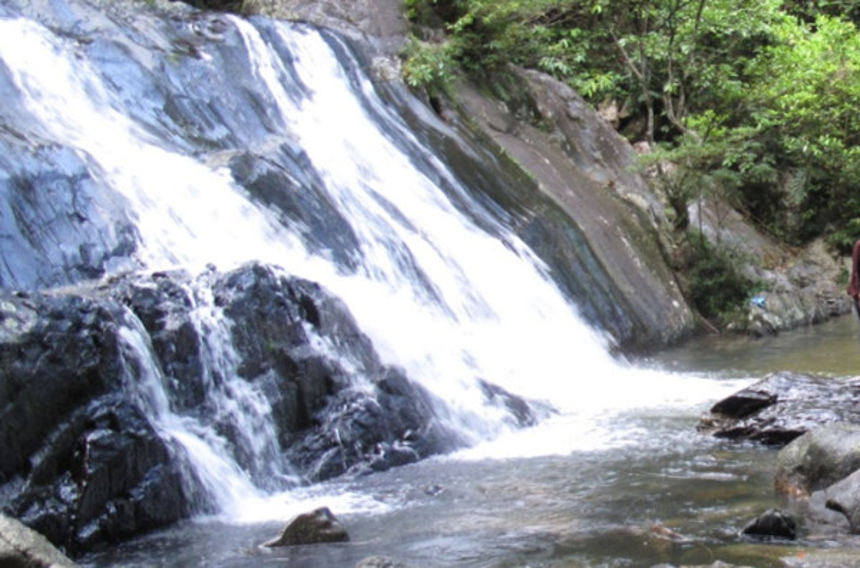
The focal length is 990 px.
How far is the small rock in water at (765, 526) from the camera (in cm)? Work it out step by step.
Edge pixels: (741, 530), (797, 533)
Actual size ≈ 32.5 cm
Apparent size = √((797 - 741)² + (533 - 530)²) = 56 px
Depth = focal length · actual size / apparent size = 990 · 32.5 / 56 = 574.6 cm
